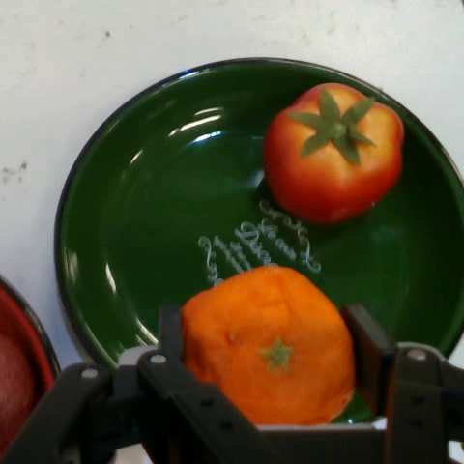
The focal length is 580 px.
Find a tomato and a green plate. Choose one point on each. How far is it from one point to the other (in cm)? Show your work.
Tomato: at (333, 144), depth: about 29.7 cm
Green plate: at (168, 210), depth: about 35.8 cm
Gap in the image plane: about 8.8 cm
Depth gap = 35.8 - 29.7 = 6.1 cm
Straight-line distance = sqrt(gap in the image plane^2 + depth gap^2) = sqrt(8.8^2 + 6.1^2) = 10.7 cm
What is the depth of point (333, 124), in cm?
30.1
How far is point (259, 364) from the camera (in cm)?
15.8
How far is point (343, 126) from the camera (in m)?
0.30
